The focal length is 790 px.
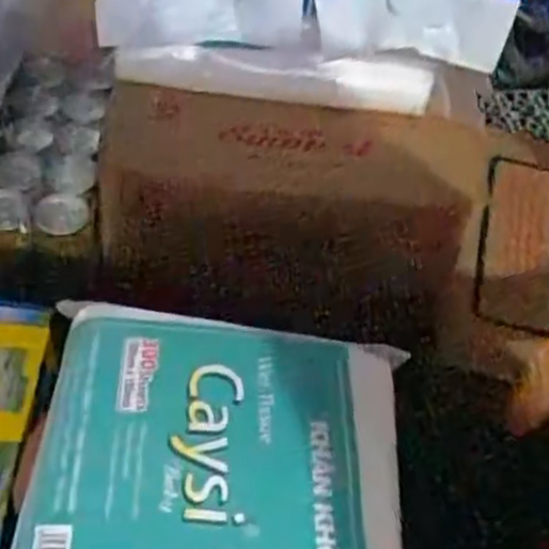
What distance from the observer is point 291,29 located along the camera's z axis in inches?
26.83

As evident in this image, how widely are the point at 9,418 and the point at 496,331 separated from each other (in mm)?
582

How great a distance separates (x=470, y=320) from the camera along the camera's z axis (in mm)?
935

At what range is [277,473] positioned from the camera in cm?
43.3

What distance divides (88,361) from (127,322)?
3.5 cm

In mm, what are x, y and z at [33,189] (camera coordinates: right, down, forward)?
(-228, -80, 731)

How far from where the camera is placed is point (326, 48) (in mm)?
650

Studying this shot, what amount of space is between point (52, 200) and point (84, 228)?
0.04 m

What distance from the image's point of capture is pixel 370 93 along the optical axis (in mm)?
727

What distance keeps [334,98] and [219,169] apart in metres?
0.13

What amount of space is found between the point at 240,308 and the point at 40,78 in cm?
32.2

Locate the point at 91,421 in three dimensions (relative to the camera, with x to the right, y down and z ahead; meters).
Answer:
(-0.100, 0.080, 0.432)

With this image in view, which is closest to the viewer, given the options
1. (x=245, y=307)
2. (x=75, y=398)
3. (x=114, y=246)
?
(x=75, y=398)

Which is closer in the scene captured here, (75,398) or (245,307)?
(75,398)

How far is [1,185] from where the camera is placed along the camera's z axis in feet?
2.35

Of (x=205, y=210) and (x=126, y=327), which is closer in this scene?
(x=126, y=327)

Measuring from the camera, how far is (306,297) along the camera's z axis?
2.849ft

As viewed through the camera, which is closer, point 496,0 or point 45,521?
point 45,521

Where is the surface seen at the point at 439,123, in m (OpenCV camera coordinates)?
(0.162, -0.150, 0.790)

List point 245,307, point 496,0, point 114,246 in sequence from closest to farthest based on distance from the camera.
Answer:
point 496,0 → point 114,246 → point 245,307

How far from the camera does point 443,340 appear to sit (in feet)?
3.07

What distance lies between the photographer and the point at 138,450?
1.388 ft

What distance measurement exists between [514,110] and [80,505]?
1.40 meters
